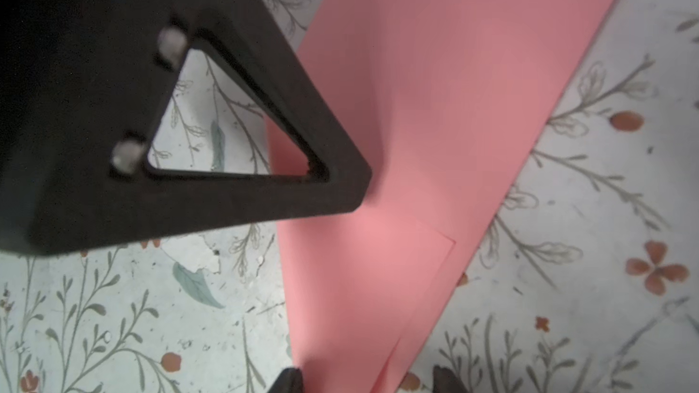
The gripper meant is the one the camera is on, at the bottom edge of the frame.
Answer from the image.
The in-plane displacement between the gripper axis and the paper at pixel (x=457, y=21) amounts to 1.3 in to the right and 3.6 in up.
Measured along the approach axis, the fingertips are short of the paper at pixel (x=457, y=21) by 2.5 in.
